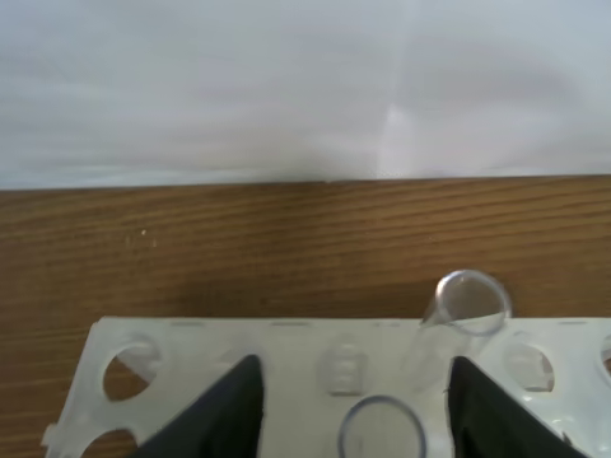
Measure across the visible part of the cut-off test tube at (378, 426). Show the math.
True span ≈ 2.3 cm
Edge pixels: (340, 426), (420, 426)
Apparent span = 420 - 340 = 80 px
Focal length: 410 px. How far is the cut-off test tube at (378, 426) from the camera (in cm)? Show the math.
Depth = focal length × true span / apparent span = 410 × 2.3 / 80 = 11.8 cm
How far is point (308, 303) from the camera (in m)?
0.234
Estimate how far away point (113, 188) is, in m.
0.272
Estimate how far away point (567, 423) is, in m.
0.121
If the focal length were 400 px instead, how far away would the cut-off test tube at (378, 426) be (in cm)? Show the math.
Depth = focal length × true span / apparent span = 400 × 2.3 / 80 = 11.5 cm
